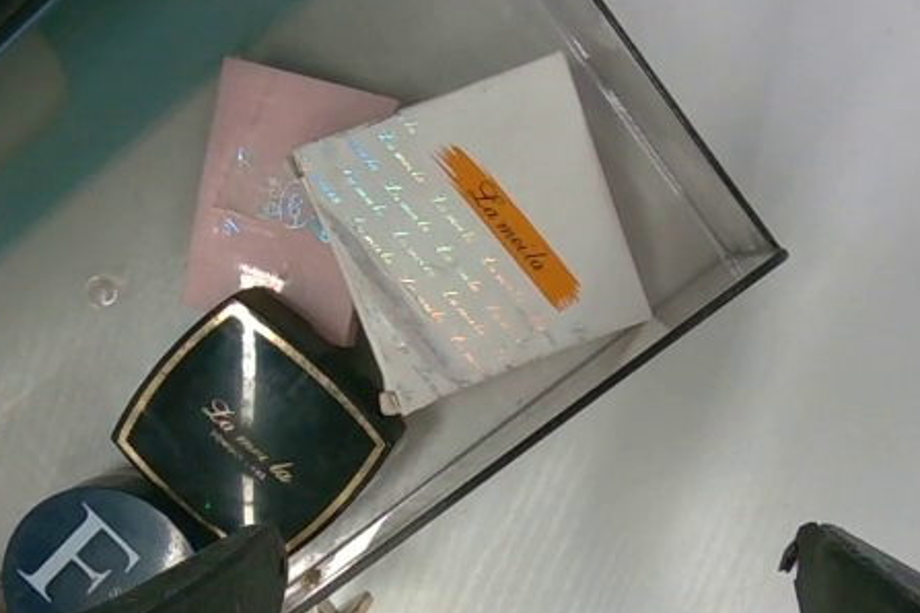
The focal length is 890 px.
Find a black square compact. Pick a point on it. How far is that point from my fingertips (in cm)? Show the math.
Where the fingertips would meet: pixel (535, 541), depth ≈ 15.0 cm
Black square compact: pixel (254, 441), depth ≈ 25.5 cm
Forward = object depth - fingertip depth = 25.5 - 15.0 = 10.5 cm
Right of the fingertips ≈ -8.2 cm
Down from the fingertips ≈ -1.7 cm
Distance = √(forward² + right² + down²) = √(10.5² + (-8.2)² + (-1.7)²) = 13.4 cm
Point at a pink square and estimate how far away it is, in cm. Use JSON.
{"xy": [262, 179], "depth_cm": 25.5}
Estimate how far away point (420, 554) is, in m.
0.287
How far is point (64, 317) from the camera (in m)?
0.281
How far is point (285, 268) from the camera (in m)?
0.260
